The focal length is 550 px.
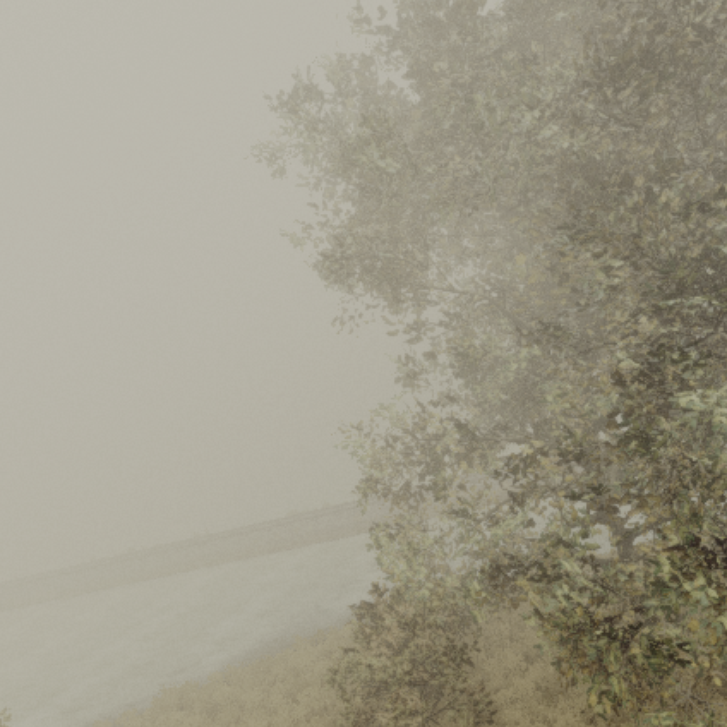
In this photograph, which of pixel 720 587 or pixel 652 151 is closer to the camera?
pixel 720 587

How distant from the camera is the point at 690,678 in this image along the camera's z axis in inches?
406

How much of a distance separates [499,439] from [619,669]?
17.7ft

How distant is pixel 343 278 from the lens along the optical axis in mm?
11838

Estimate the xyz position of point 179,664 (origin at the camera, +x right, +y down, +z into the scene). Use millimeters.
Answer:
(-6443, 10517, 18476)

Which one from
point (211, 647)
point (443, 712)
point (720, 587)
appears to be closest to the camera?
point (720, 587)

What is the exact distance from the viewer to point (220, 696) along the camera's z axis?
14.2 m

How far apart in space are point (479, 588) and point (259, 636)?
1264 centimetres

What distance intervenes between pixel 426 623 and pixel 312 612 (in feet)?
37.0

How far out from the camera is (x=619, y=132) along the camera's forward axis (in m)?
7.83

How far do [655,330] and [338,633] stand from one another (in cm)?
1375

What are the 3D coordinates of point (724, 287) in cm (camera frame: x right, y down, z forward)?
(427, -88, 668)

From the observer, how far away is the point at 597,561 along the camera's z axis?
1239 centimetres

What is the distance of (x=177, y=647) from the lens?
20.2m

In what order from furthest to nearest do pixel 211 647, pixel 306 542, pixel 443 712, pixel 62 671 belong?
pixel 306 542
pixel 62 671
pixel 211 647
pixel 443 712

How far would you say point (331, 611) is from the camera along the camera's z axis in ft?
64.8

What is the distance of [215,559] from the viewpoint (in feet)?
101

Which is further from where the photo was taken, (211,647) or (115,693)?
(211,647)

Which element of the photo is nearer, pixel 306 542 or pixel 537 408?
pixel 537 408

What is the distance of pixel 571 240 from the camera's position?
23.6 ft

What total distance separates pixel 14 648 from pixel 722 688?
94.8 ft

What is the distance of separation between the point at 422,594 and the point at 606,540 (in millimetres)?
12067
